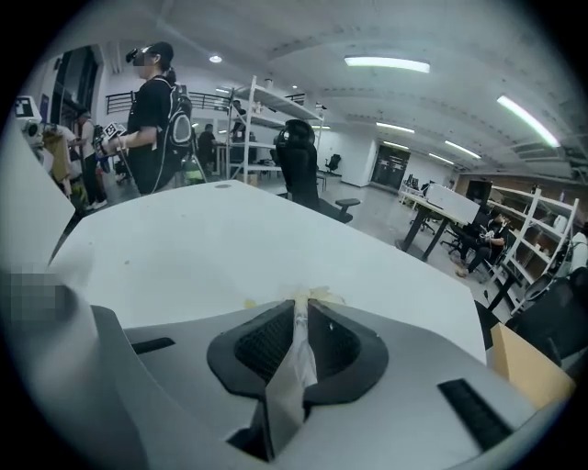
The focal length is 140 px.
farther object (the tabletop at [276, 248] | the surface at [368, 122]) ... The surface at [368, 122].
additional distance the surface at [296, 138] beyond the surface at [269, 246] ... 54 cm.
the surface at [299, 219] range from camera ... 28 cm.
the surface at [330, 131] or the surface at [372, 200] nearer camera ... The surface at [372, 200].
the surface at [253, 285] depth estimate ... 14 cm.
